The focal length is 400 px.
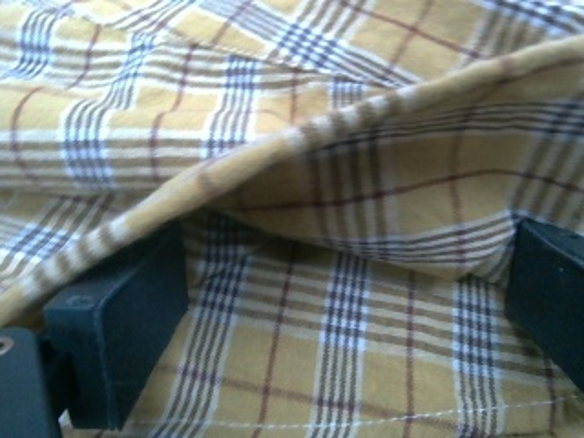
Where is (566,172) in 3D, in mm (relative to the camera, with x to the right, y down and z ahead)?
(56, -9, 78)

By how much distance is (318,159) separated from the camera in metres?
0.082

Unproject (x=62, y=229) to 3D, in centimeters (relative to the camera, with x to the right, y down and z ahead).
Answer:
(-5.5, 0.2, 9.8)

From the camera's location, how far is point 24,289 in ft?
0.243

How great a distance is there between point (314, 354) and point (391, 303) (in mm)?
22

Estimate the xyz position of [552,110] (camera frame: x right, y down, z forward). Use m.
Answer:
(0.049, -0.020, 0.071)

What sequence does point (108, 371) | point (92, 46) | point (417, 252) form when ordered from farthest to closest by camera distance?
point (92, 46) → point (417, 252) → point (108, 371)

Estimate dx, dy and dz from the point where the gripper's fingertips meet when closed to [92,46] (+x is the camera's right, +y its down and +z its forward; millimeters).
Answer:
(-72, -57, 6)

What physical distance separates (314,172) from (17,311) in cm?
6.2

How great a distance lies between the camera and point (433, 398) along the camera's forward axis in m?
0.086

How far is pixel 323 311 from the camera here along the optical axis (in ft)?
0.318

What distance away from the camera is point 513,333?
90 mm

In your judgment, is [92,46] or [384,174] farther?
[92,46]

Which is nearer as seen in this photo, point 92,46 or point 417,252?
point 417,252

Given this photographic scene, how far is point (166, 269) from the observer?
8.6cm

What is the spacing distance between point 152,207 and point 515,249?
0.077 m

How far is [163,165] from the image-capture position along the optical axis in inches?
3.43

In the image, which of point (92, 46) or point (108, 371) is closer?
point (108, 371)

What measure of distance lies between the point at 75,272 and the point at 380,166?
0.062m

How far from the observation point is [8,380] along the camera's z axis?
0.185ft

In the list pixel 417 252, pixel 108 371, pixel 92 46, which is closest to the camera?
pixel 108 371

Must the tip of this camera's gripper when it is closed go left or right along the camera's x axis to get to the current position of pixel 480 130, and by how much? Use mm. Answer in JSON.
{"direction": "right", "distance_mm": 23}

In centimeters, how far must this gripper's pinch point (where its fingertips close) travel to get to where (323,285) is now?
1.7

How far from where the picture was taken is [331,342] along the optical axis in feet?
0.306

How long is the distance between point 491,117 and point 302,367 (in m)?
0.067

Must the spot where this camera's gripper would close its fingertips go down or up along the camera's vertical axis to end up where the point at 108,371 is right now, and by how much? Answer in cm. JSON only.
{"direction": "down", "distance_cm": 1.9}
